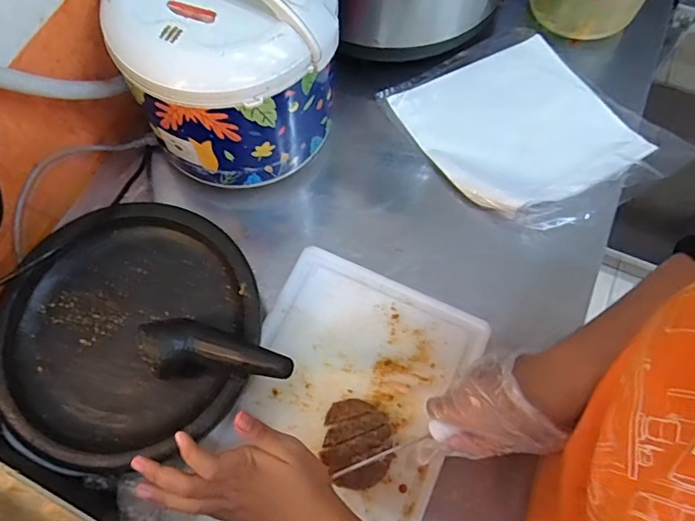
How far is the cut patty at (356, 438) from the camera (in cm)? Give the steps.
Edges: (355, 398), (355, 489)
Physical size ≈ 10.0 cm
Size in the image = 489 - 398 = 91 px
Focal length ≈ 480 px
Depth = focal length * physical size / size in the image = 480 * 10.0 / 91 = 52.7 cm
